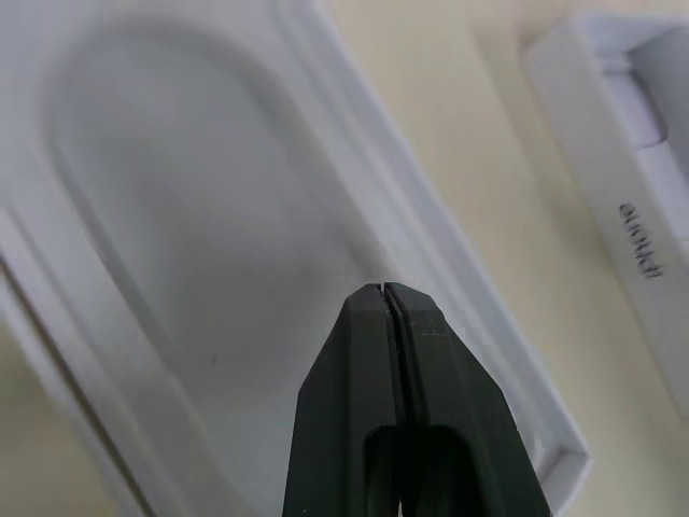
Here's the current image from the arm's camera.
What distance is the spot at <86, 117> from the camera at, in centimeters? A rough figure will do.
9
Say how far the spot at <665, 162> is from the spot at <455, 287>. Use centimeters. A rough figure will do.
16
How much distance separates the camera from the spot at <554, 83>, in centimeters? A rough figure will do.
18
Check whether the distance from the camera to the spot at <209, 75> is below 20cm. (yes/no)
Yes.
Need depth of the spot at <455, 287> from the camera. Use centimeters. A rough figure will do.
12
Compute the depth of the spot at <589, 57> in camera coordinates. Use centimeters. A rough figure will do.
17
